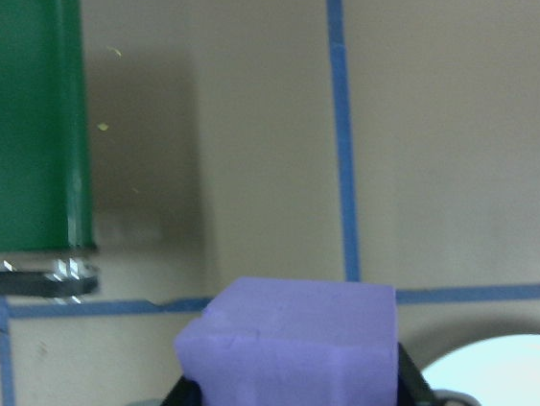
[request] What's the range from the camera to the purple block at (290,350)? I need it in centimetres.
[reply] 12.5 centimeters
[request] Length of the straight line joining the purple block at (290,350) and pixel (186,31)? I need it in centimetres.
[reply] 22.9 centimeters
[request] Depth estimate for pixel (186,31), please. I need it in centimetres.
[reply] 28.6 centimeters
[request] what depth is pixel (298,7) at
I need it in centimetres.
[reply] 28.1 centimeters
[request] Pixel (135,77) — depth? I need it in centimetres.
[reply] 28.9 centimeters
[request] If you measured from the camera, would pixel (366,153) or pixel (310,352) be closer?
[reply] pixel (310,352)
